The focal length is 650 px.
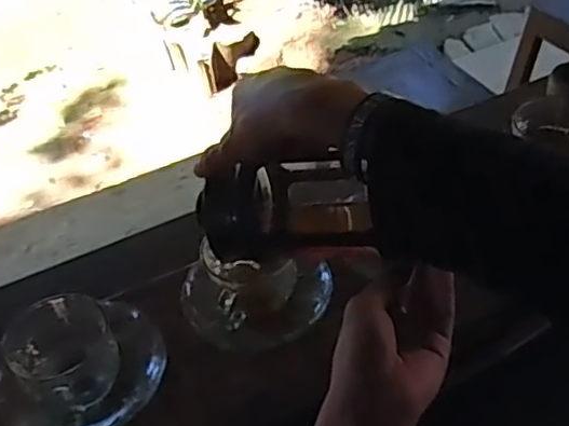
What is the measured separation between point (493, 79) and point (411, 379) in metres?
2.567

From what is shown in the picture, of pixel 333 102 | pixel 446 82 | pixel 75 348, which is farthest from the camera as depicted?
pixel 446 82

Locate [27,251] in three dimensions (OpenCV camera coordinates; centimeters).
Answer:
(-86.2, 13.2, 224.8)

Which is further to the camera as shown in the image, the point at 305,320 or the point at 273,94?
the point at 305,320

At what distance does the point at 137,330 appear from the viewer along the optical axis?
0.582 m

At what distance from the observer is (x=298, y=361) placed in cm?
55.8

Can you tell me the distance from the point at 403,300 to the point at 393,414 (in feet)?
0.363

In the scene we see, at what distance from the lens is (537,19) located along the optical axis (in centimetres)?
150.7

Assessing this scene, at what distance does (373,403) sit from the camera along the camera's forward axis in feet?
1.290

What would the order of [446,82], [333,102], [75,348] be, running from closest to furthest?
[333,102]
[75,348]
[446,82]

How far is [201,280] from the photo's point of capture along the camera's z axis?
604mm

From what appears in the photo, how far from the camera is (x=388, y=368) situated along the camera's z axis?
1.336ft

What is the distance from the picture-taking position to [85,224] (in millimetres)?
2305

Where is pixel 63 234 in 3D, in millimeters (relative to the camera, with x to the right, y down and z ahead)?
(-756, 75, 2286)

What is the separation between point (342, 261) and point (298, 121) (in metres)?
0.247

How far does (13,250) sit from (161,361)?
1880 millimetres

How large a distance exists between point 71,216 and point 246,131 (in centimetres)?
203.8

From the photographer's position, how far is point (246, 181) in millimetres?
512

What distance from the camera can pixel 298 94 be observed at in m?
0.393

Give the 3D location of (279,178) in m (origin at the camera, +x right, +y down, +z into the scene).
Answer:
(-0.004, -0.029, 0.560)

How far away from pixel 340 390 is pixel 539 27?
1351 millimetres

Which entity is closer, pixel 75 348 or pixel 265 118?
pixel 265 118

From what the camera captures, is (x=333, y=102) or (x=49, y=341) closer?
(x=333, y=102)
